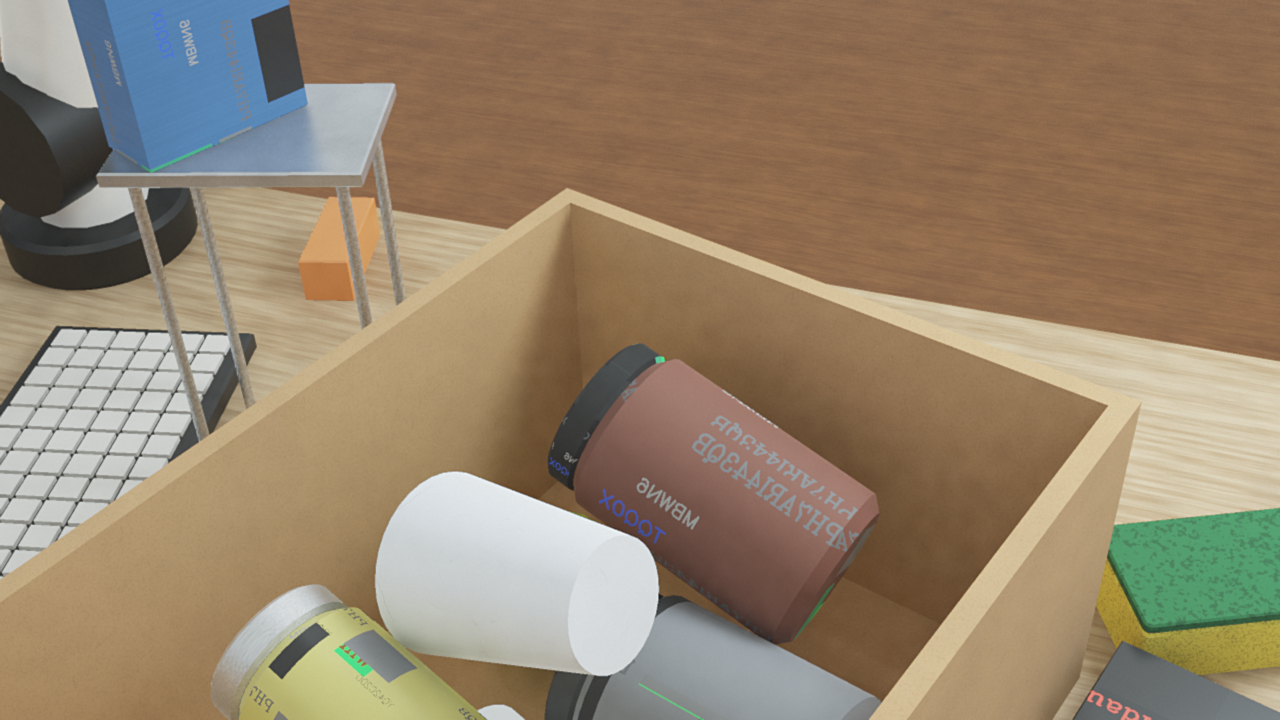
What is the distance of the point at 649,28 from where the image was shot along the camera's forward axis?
9.544ft

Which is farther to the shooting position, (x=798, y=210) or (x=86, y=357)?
(x=798, y=210)

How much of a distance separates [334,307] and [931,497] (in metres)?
0.446

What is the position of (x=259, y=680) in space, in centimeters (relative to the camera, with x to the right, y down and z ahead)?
(-13.7, 11.5, 53.5)

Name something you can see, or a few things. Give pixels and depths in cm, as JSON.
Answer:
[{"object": "block", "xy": [331, 254], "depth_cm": 95.9}, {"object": "cup", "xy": [512, 580], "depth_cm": 52.0}]

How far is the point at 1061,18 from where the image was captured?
288.5 cm

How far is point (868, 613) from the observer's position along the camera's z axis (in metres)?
0.739

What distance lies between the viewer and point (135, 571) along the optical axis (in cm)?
58.3

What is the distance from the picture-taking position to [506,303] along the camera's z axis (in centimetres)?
72.4

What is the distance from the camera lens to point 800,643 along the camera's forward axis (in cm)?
72.5

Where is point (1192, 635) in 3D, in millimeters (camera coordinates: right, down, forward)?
(255, 127, 684)

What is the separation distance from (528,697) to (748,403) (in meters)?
0.177

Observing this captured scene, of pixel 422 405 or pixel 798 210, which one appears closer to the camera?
pixel 422 405

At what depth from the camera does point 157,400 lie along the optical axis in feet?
2.852

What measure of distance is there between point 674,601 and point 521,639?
0.129 meters

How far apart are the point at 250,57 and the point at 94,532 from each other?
252 mm

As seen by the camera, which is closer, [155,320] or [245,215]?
[155,320]

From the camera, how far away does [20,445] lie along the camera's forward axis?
841mm
